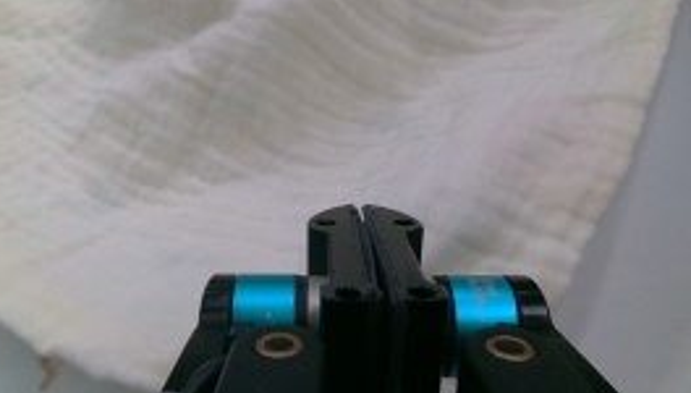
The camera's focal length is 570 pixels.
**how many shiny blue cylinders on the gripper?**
There are two blue cylinders, one on each side.

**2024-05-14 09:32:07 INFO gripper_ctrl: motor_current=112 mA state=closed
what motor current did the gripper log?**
The log shows a motor current of 112 mA.

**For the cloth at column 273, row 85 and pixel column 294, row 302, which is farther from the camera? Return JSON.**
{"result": "cloth at column 273, row 85"}

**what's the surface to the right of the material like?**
It's a plain, smooth, greyish surface.

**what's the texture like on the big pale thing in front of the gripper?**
crinkled, with soft ridges

